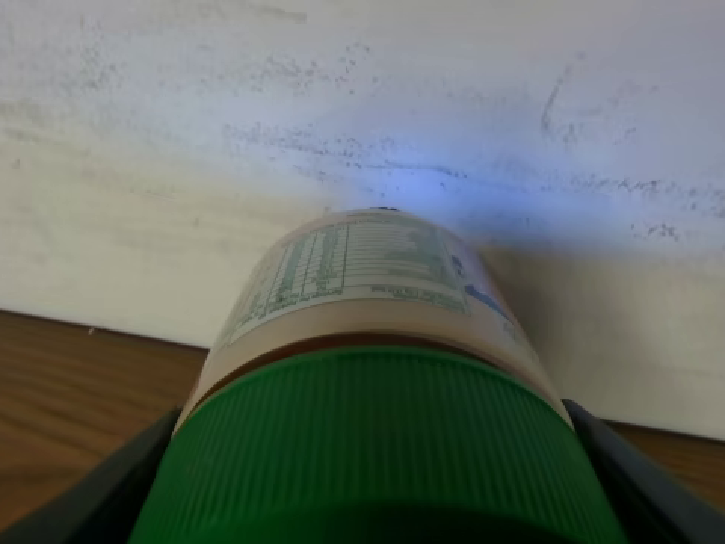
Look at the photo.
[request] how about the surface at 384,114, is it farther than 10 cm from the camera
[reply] Yes.
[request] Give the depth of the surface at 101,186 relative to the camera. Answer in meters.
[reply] Around 0.176 m.
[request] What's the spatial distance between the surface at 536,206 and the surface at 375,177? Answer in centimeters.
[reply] I get 4.9 cm.
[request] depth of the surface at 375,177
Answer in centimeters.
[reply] Looks like 14.9 cm.
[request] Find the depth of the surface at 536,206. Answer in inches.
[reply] Around 5.7 in.
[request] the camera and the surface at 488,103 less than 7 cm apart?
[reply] No.
